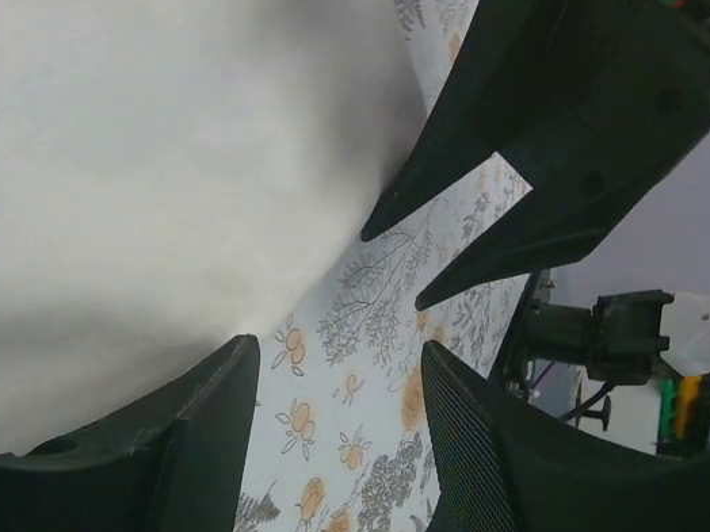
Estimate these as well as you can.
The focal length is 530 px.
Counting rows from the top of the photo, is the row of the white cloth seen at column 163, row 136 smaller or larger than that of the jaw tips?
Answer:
Smaller
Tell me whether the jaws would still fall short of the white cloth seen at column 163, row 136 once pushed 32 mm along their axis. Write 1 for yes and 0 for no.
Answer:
1
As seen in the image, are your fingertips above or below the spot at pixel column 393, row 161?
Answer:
Below
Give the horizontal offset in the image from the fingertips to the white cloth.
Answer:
Left 52 mm
